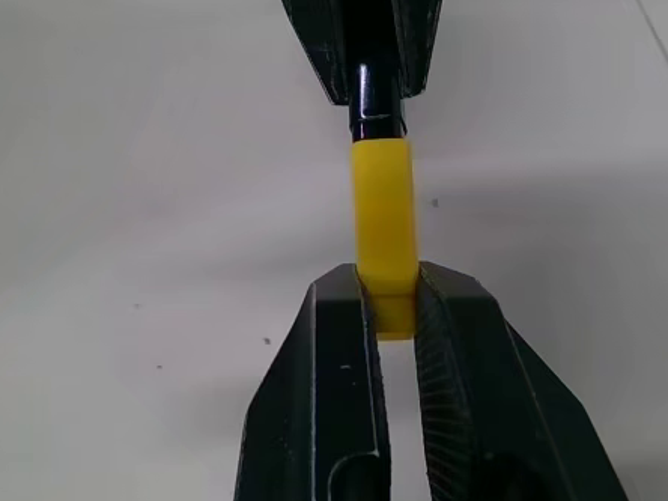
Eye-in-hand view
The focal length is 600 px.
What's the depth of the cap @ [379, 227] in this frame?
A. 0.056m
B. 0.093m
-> B.
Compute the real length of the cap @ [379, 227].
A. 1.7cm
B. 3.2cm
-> B.
